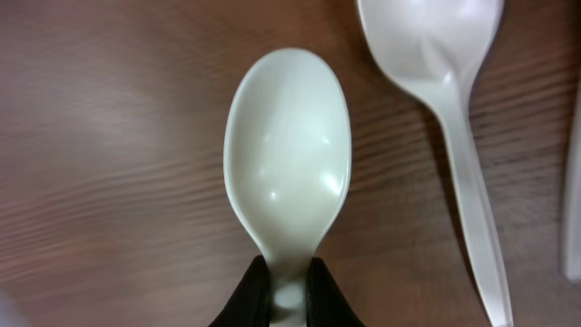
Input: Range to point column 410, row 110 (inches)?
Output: Maybe 4.1 inches.
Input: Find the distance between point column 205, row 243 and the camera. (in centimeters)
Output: Looks like 13.1 centimeters.
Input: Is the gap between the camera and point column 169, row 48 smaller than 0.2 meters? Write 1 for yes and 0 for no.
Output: 1
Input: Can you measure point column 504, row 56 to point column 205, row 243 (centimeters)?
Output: 13.3 centimeters
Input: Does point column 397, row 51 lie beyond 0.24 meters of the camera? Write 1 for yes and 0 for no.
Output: 0
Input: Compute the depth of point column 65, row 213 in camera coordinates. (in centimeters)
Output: Looks like 13.4 centimeters.
